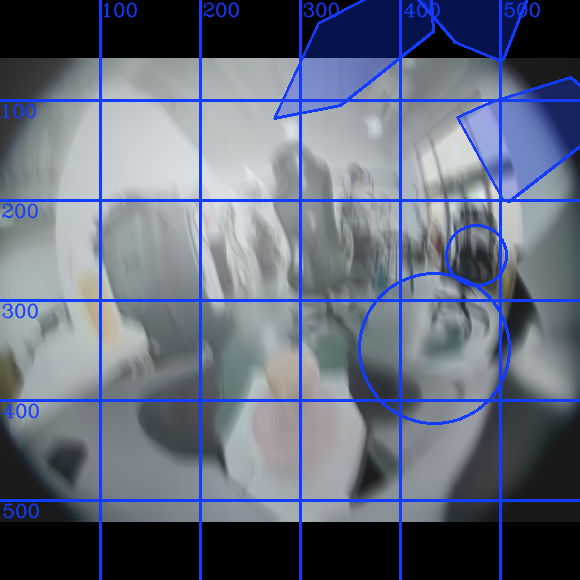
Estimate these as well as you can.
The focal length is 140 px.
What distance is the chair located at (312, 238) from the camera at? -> Looks like 29.1 inches.
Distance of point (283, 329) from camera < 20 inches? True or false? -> false
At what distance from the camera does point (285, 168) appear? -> 22.9 inches.
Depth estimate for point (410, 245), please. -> It's roughly 54.8 inches from the lens.
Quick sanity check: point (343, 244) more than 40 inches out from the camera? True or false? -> true
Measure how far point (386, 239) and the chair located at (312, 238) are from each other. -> About 55.3 inches apart.
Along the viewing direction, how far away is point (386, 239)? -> About 59.1 inches from the camera.
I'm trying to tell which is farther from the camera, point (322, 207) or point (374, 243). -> Point (374, 243) is deeper.
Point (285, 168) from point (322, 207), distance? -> Roughly 12.0 inches in a straight line.
